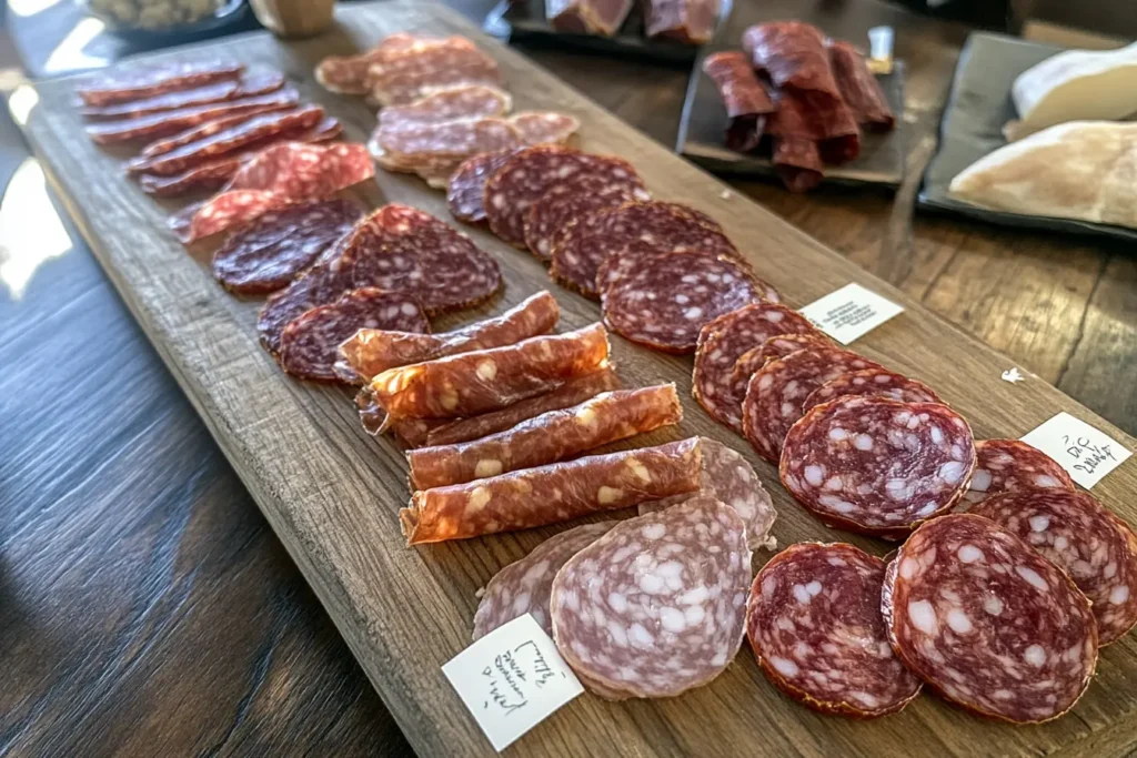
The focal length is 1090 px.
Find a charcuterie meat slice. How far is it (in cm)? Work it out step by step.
Pixel: (553, 493)
Endpoints: (403, 521), (696, 466)
Apparent size = √((696 − 403)² + (521 − 466)²) = 298 px
Actual size ≈ 8.6 cm
Distance from the camera = focal length × actual size / apparent size = 1090 × 8.6 / 298 = 31.5 cm
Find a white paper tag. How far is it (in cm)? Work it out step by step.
Pixel: (849, 313)
Endpoints: (803, 315), (903, 309)
Apparent size = √((903 − 803)² + (315 − 309)²) = 100 px
Actual size ≈ 3.6 cm
Distance from the camera = focal length × actual size / apparent size = 1090 × 3.6 / 100 = 39.2 cm
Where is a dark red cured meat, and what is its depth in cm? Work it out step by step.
Pixel: (988, 620)
Endpoints: (902, 548), (1079, 696)
Apparent size = √((1079 − 902)² + (696 − 548)²) = 231 px
Actual size ≈ 5.8 cm
Distance from the camera = focal length × actual size / apparent size = 1090 × 5.8 / 231 = 27.4 cm
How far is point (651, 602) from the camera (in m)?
0.290
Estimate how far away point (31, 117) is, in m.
0.508
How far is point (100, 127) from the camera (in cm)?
49.8
